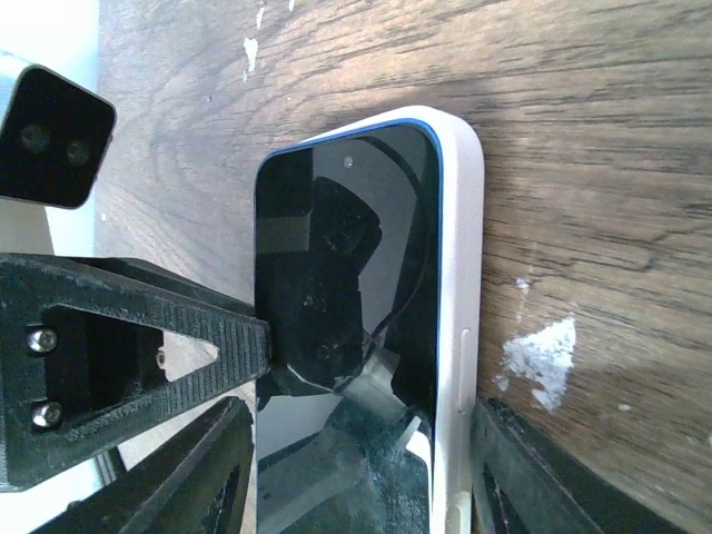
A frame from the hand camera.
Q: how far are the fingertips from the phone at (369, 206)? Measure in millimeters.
49
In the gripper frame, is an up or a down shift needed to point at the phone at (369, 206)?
up
